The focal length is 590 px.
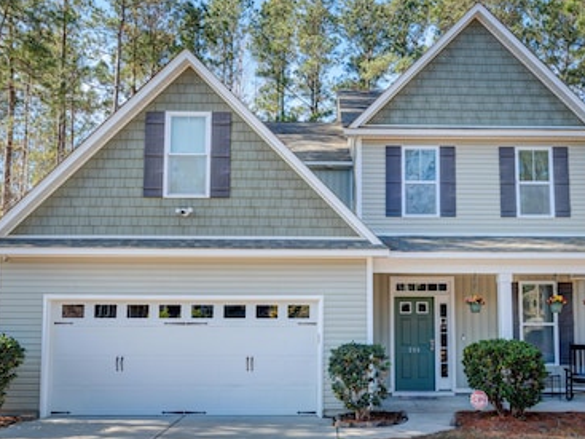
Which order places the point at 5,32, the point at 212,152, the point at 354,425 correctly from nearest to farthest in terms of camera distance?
the point at 354,425 → the point at 212,152 → the point at 5,32

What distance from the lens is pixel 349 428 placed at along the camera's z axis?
9031 mm

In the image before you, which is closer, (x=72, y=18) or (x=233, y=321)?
(x=233, y=321)

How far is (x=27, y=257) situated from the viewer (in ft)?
34.3

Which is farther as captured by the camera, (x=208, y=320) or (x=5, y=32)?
(x=5, y=32)

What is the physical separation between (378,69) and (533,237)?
14.7 m

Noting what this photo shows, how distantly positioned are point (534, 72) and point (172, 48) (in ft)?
50.5

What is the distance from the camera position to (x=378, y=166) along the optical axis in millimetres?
12235

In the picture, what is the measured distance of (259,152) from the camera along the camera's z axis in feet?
35.6

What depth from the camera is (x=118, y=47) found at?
72.5 feet

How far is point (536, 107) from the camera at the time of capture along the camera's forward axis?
1222 centimetres

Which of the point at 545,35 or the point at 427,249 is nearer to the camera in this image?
the point at 427,249

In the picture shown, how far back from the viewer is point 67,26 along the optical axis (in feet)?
73.3

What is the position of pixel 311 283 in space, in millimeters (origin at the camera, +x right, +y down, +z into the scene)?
(350, 1134, 10385)

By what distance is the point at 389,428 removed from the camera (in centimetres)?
897

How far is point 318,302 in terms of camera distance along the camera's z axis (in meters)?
10.4

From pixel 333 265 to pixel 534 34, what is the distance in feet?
58.9

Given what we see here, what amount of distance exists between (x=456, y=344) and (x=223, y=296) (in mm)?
5167

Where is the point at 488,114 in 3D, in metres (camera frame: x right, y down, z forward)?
(4.12, -2.20, 12.25)

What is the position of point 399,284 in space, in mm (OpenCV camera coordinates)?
(2271, 1387, 12319)

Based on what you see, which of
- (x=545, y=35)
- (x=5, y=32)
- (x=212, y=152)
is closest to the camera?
(x=212, y=152)

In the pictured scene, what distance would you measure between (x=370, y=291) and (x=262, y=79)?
62.2ft

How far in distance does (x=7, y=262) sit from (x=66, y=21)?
39.2 feet
